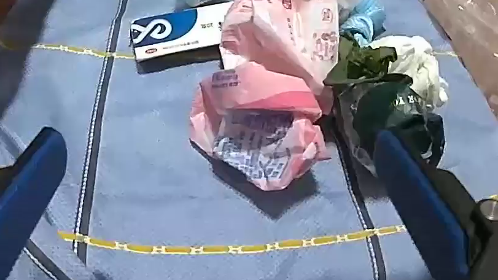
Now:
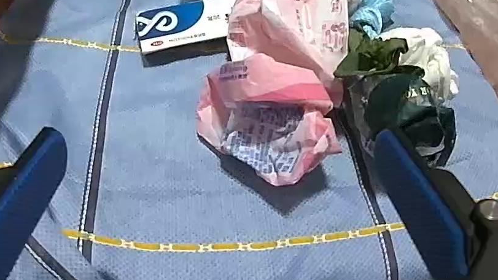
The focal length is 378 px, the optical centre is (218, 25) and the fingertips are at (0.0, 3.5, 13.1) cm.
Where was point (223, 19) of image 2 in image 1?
[216, 27]
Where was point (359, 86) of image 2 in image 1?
[348, 94]
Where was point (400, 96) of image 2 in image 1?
[387, 104]
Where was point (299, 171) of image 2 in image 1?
[288, 176]
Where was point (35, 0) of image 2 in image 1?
[32, 6]
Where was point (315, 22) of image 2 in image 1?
[306, 31]
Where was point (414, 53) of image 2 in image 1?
[403, 61]
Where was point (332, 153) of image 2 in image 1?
[321, 159]
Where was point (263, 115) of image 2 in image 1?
[254, 122]
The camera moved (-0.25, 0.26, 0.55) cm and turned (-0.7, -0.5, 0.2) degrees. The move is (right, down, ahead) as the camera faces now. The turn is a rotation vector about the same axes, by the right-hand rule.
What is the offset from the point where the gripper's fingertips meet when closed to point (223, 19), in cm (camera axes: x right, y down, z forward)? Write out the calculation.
In image 1: (216, 27)
Lens distortion: small
With the camera's turn undone = (216, 27) rotated by (0.7, 0.5, -0.2) degrees = (219, 22)
Shift in x = 219 - 223 = -4 px, too small to triangulate
Depth ≈ 29.3 cm
Right of the camera = (x - centre x) × depth / focal length = (223 - 218) × 29.3 / 378 = 0.4 cm
Down from the camera = (y - centre y) × depth / focal length = (19 - 25) × 29.3 / 378 = -0.5 cm
Offset = (right, down, depth) - fingertips = (0.4, -0.5, 29.3) - (0.0, 3.5, 13.1) = (0.4, -4.0, 16.2) cm
Is that point where the fingertips would close? no
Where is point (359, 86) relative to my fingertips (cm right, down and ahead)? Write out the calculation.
In image 1: (348, 94)
Lens distortion: small
With the camera's turn undone = (348, 94) rotated by (0.7, 0.5, -0.2) degrees = (352, 89)
Shift in x = 352 - 359 = -7 px, too small to triangulate
Depth ≈ 22.0 cm
Right of the camera ≈ 8.7 cm
Down from the camera ≈ 3.8 cm
Offset = (right, down, depth) - fingertips = (8.7, 3.8, 22.0) - (0.0, 3.5, 13.1) = (8.7, 0.3, 8.9) cm
Is that point where the fingertips would close? no
